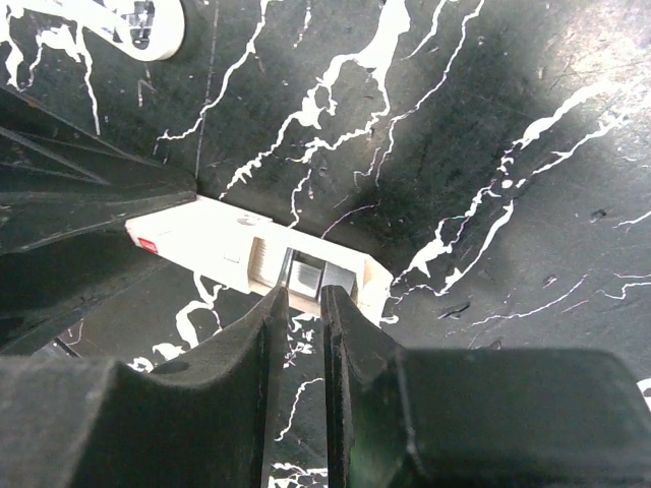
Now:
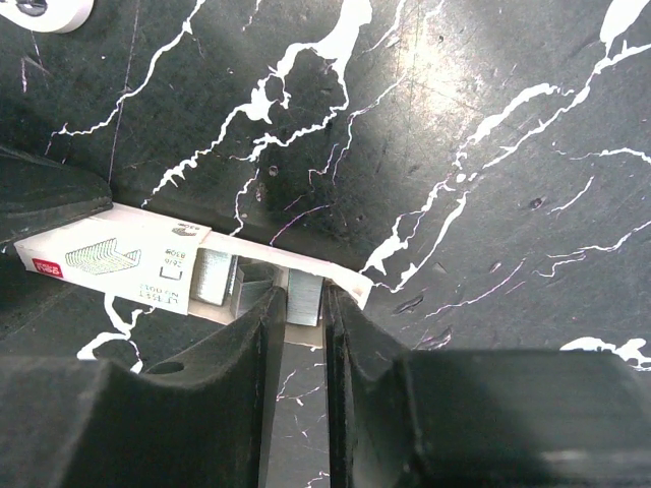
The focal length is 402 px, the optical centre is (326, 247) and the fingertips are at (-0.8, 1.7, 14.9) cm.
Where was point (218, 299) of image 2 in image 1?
[274, 283]
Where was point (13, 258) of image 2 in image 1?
[126, 236]
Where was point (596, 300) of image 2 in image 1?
out of view
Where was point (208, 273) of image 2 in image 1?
[265, 258]
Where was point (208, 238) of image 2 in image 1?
[264, 228]
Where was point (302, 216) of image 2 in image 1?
[349, 214]
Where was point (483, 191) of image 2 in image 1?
[533, 199]
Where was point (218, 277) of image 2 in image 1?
[274, 263]
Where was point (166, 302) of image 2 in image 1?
[231, 281]
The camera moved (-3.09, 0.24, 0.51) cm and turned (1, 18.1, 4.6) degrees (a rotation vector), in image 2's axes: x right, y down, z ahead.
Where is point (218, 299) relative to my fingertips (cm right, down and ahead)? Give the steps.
In image 1: (274, 283)
Lens distortion: small
Corrected for the turn = (274, 283) rotated by (-1, -18.1, -4.6) degrees = (138, 304)
Parallax in x = 138 − 218 = -80 px
Pixels from centre = 138 − 326 = -188 px
Depth = (focal length × move right − pixels from centre × move ahead) / parallax = (402 × (-3.09) − (-188) × 0.51) / (-80) = (-1242.18 − (-95.88)) / (-80) = -1146.3 / (-80) = 14.3 cm
Right of the camera = (x − centre x) × depth / focal length = (218 − 326) × 14.3 / 402 = -3.8 cm
Down from the camera = (y − centre y) × depth / focal length = (299 − 247) × 14.3 / 402 = 1.8 cm
From the fingertips = (right, down, depth) − fingertips = (-3.8, 1.8, 14.3) − (-0.8, 1.7, 14.9) = (-3.0, 0.1, -0.6) cm
Between the fingers? maybe
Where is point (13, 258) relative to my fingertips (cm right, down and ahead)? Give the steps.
In image 1: (126, 236)
Lens distortion: small
Corrected for the turn = (126, 236) rotated by (-1, -18.1, -4.6) degrees = (-70, 267)
Parallax in x = -70 − 13 = -83 px
Pixels from centre = -70 − 326 = -396 px
Depth = (focal length × move right − pixels from centre × move ahead) / parallax = (402 × (-3.09) − (-396) × 0.51) / (-83) = (-1242.18 − (-201.96)) / (-83) = -1040.22 / (-83) = 12.5 cm
Right of the camera ≈ -9.9 cm
Down from the camera ≈ 0.3 cm
From the fingertips = (right, down, depth) − fingertips = (-9.9, 0.3, 12.5) − (-0.8, 1.7, 14.9) = (-9.1, -1.4, -2.4) cm
Between the fingers? no
